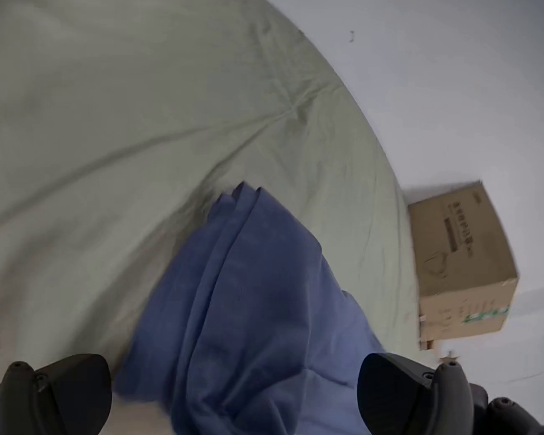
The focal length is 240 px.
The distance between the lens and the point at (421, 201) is 1229 mm.
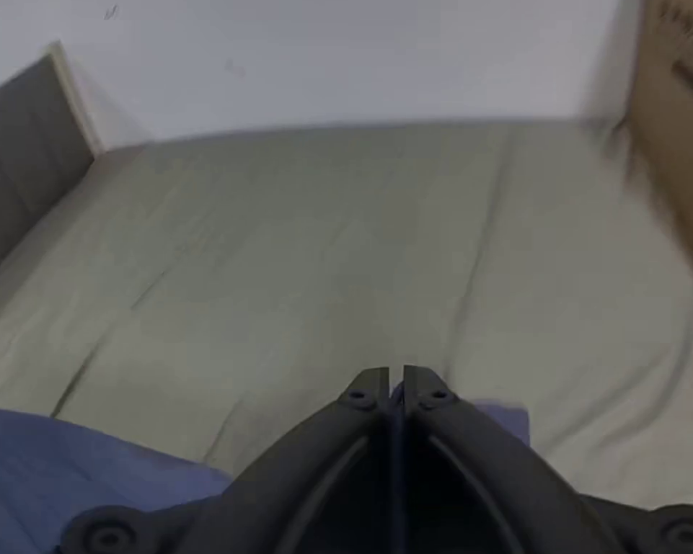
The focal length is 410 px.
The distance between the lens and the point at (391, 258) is 581 mm.
